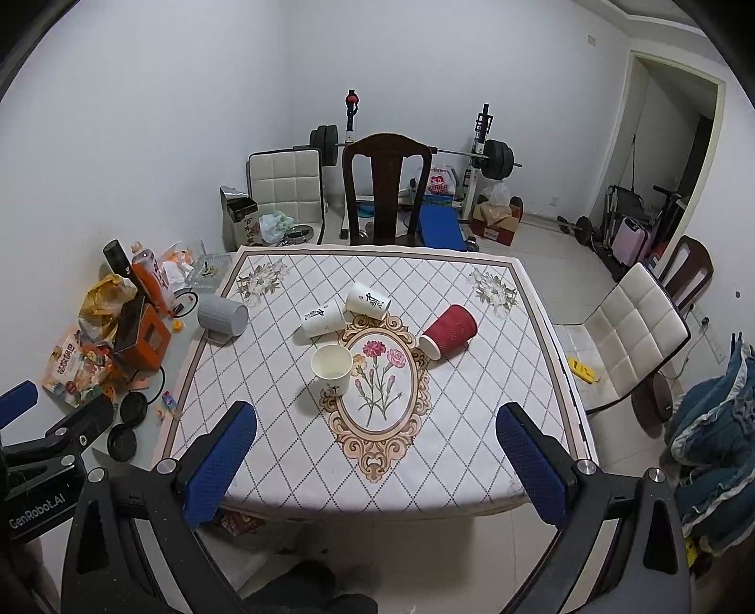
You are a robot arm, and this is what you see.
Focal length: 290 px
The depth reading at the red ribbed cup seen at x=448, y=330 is 57.8 centimetres.
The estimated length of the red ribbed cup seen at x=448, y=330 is 12.8 centimetres.
